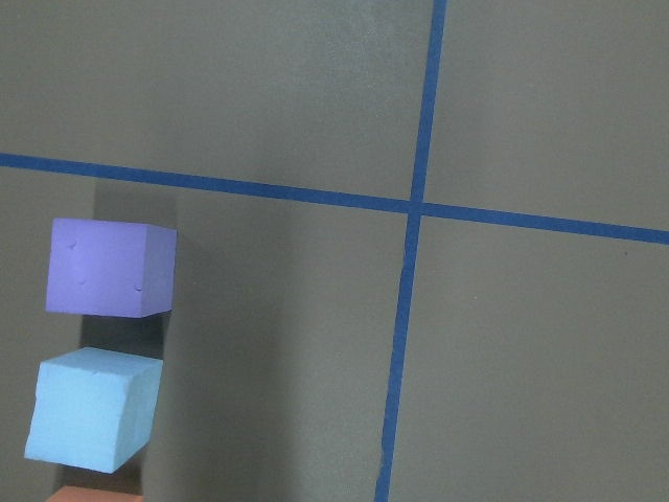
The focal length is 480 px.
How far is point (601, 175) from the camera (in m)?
0.37
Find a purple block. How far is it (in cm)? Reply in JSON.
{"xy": [110, 267], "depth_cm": 30.9}
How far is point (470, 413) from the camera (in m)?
0.36
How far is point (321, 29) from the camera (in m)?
0.37
